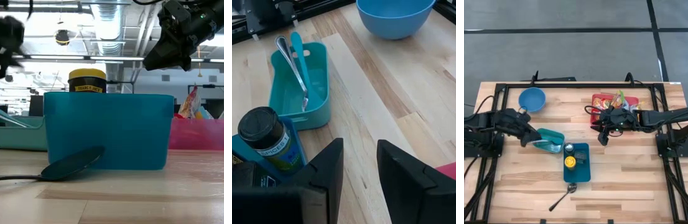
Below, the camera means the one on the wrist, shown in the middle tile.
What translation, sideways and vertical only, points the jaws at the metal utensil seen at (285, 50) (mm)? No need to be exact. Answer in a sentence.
You'd go 111 millimetres to the left and 34 millimetres up.
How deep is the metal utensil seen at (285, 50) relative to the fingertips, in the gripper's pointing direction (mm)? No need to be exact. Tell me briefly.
277 millimetres more.
